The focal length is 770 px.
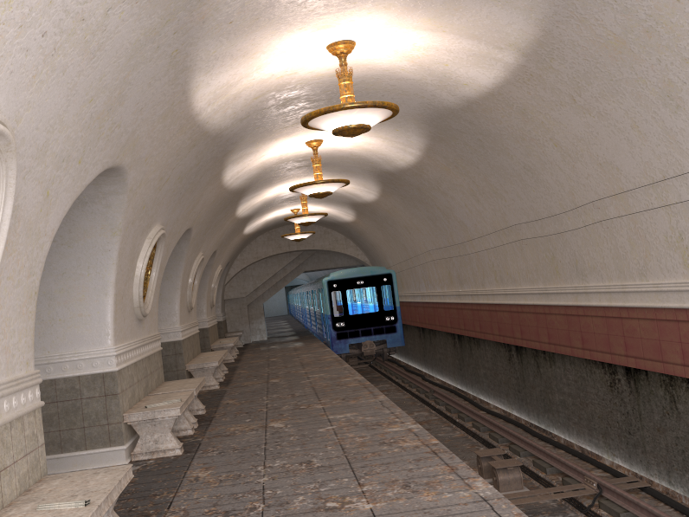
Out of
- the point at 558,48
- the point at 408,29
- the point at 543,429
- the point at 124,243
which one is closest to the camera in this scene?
the point at 558,48

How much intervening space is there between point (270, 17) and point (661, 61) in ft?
10.4

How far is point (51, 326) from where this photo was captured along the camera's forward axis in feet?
26.3

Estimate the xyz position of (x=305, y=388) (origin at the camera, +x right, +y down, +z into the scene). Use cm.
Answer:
(-65, 213, 1266)

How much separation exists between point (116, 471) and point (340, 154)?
9.49 metres

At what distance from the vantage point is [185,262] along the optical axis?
13.9m

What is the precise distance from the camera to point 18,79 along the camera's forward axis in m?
3.96

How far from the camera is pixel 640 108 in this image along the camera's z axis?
6.77 metres

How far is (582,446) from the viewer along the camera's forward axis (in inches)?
420

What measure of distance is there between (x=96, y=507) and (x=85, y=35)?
2.69m

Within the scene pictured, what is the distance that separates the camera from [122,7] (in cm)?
455

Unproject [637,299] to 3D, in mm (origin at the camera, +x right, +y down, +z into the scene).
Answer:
(3111, 430, 8301)

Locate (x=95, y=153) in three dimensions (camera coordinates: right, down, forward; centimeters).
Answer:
(-192, -81, 583)

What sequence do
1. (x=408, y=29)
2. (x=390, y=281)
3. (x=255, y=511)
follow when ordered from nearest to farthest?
1. (x=255, y=511)
2. (x=408, y=29)
3. (x=390, y=281)

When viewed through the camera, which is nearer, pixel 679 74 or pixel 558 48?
pixel 679 74

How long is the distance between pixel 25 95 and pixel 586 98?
5.19m

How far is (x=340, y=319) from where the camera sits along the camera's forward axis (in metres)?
22.2

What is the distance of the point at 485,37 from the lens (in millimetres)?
7281

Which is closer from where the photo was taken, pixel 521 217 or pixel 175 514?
pixel 175 514

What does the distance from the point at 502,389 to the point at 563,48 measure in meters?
8.49

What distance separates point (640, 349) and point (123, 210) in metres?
5.65

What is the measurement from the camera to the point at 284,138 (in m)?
11.8

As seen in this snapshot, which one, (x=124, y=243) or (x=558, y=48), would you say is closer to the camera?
(x=558, y=48)
